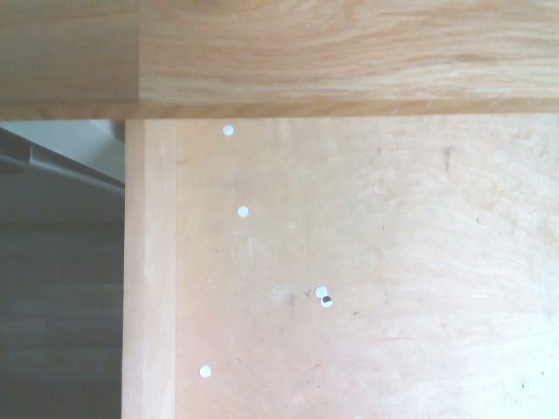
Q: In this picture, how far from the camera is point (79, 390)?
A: 1065 millimeters.
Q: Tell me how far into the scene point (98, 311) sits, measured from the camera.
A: 1075 millimeters.
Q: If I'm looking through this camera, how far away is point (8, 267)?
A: 1079 millimeters.
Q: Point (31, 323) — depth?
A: 1073 millimeters.
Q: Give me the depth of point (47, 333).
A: 1072 millimeters.
